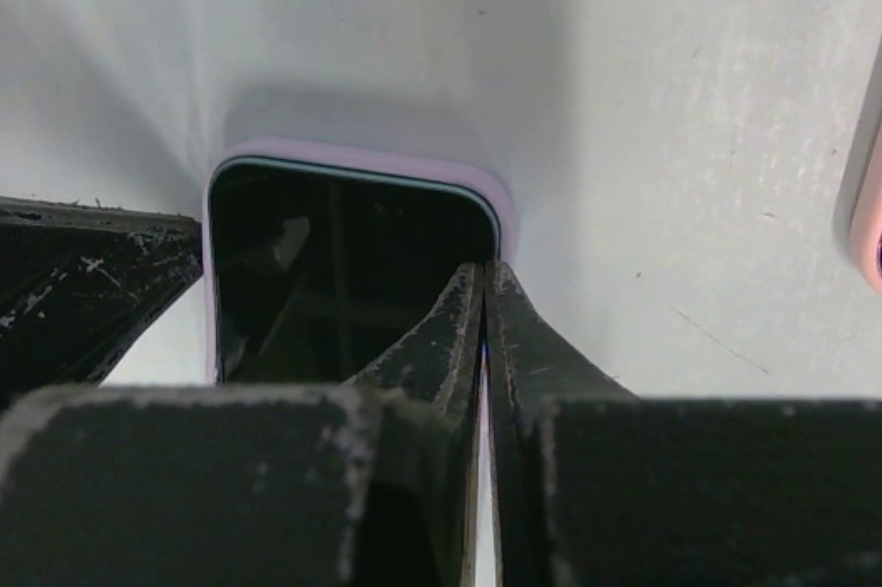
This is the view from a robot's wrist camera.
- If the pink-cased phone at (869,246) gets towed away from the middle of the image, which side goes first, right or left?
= right
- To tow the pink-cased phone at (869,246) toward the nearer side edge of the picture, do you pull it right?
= yes
